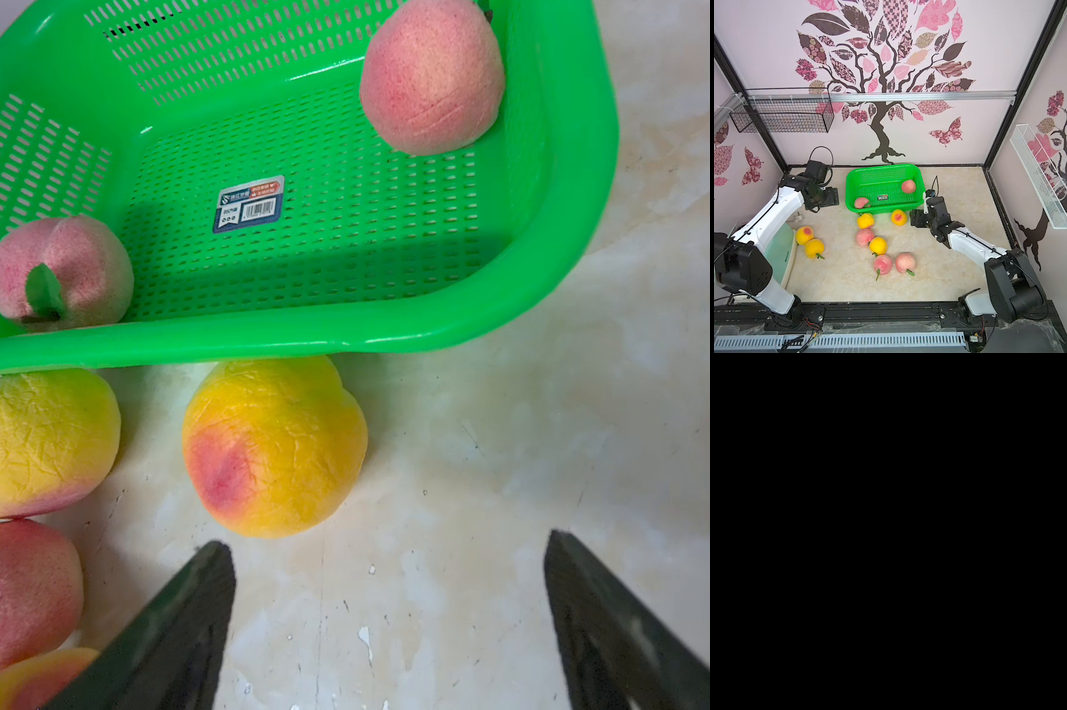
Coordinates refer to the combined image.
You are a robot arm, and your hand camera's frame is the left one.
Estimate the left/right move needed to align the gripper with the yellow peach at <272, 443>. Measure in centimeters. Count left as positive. 4.5
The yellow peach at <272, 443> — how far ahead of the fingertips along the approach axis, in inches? 2.4
